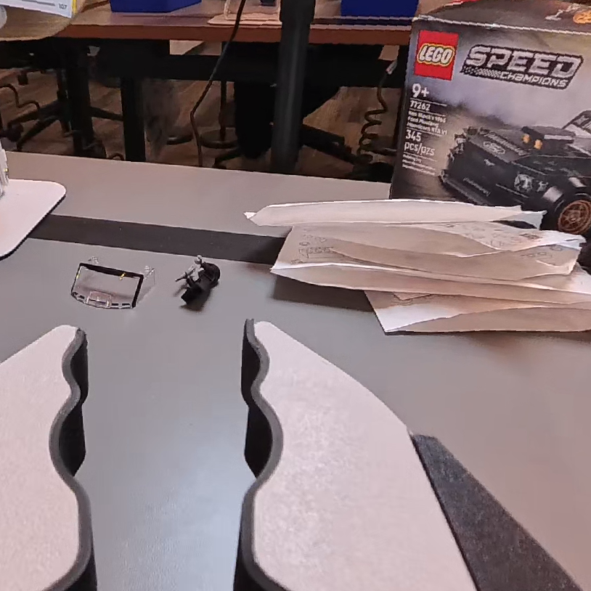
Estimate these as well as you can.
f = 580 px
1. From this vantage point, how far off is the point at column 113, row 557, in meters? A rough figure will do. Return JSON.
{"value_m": 0.21}
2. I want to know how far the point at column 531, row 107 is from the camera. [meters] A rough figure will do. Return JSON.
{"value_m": 0.44}
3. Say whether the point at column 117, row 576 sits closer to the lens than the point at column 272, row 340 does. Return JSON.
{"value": false}
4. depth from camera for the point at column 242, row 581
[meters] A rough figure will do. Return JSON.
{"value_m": 0.07}
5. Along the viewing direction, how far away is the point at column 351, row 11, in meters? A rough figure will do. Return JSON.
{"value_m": 1.72}
